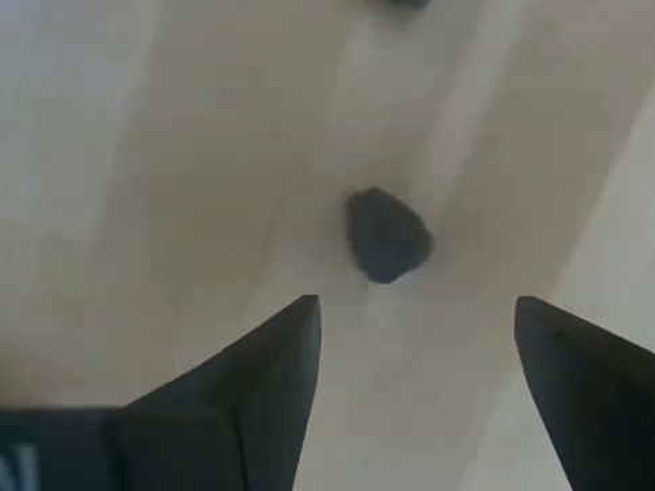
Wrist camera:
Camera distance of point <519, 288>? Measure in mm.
The depth is 141 mm.
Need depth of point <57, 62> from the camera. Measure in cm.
It's about 12 cm away.
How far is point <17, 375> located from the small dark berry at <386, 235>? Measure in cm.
~12 cm
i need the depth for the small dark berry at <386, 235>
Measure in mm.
That's 134 mm.
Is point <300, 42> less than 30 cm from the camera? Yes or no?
yes
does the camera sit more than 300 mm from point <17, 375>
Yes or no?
no
